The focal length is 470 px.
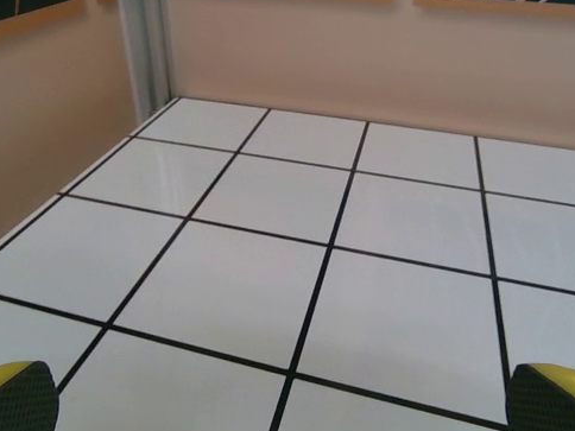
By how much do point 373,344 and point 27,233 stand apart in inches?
9.13

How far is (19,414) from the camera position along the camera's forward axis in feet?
0.26

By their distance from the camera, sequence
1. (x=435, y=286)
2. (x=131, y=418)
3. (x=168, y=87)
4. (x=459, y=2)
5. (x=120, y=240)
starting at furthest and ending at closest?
(x=168, y=87)
(x=459, y=2)
(x=120, y=240)
(x=435, y=286)
(x=131, y=418)

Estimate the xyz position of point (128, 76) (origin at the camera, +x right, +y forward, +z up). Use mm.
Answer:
(-165, 482, 144)

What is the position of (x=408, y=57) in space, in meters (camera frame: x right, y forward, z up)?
(0.116, 0.453, 0.152)

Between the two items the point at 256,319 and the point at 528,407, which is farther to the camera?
the point at 256,319

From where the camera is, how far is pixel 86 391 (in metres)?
0.21

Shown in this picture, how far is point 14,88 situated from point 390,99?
0.34 meters

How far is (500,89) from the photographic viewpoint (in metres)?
0.45

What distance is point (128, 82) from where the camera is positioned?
1.586 feet

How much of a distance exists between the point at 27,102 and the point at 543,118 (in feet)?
1.49

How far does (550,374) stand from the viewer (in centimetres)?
8.4

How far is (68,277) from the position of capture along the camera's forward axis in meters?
0.27

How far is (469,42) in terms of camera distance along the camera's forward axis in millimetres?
433

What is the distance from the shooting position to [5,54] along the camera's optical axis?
0.33m

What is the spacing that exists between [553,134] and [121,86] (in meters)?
0.43

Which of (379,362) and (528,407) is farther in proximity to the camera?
(379,362)

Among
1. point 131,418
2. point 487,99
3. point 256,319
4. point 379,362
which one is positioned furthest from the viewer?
point 487,99

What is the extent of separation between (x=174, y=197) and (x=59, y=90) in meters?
0.15

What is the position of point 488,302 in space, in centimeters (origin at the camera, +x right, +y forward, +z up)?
(11.4, 26.8, -4.9)

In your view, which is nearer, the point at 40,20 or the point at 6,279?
the point at 6,279

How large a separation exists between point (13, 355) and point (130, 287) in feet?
0.22

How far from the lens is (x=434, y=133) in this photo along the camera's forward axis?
44.4 cm
